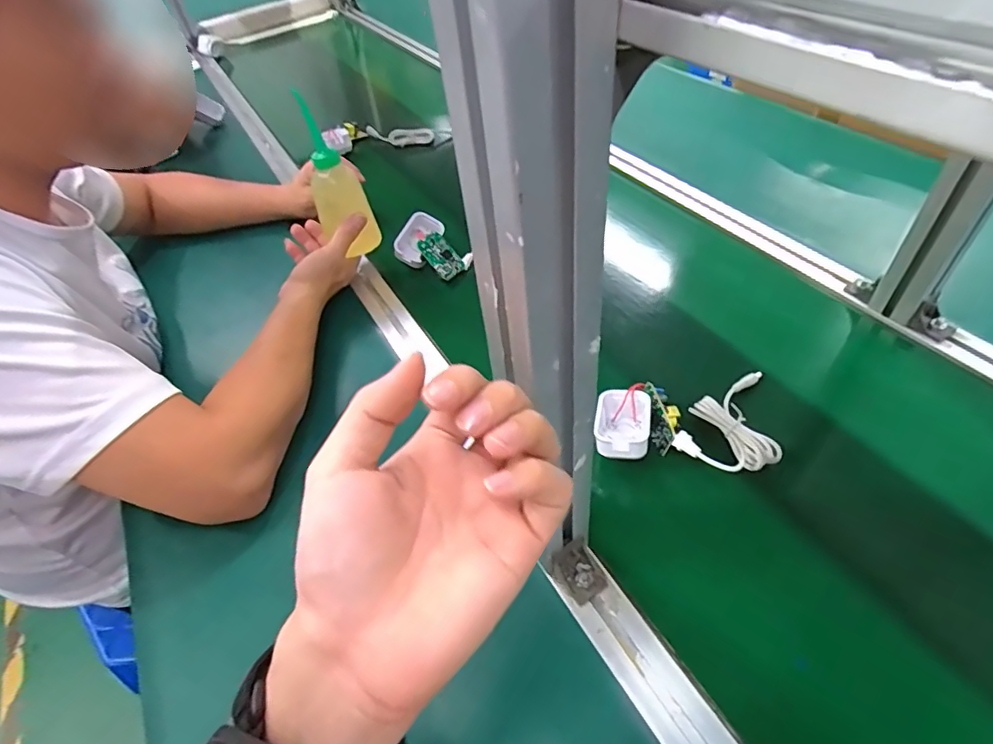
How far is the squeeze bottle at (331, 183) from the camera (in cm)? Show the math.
Edges: (293, 90), (359, 257)
Actual span ≈ 20.7 cm
Span in pixels = √((359 − 293)² + (257 − 90)²) = 180 px
Focal length ≈ 530 px
Distance = focal length × actual span ÷ span in pixels = 530 × 20.7 ÷ 180 = 61.0 cm
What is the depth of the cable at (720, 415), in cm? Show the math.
Edges: (671, 445), (779, 445)
Actual span ≈ 9.6 cm
Span in pixels = 779 − 671 = 108 px
Distance = focal length × actual span ÷ span in pixels = 530 × 9.6 ÷ 108 = 47.1 cm
